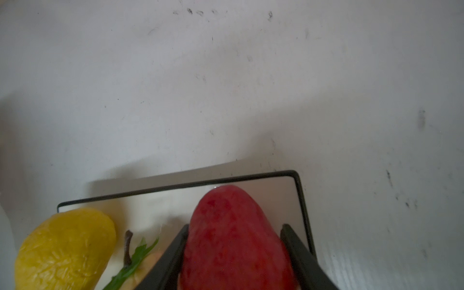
Suppose the yellow lemon at (65, 248) was accidentally set down in the red strawberry at (235, 238)'s spot. To return it, should it go left or right in this view? left
Would the yellow lemon at (65, 248) take up more of the picture if it were relocated to the red strawberry at (235, 238)'s position? yes
Does moving the yellow lemon at (65, 248) to the image centre require increasing its x-coordinate? yes
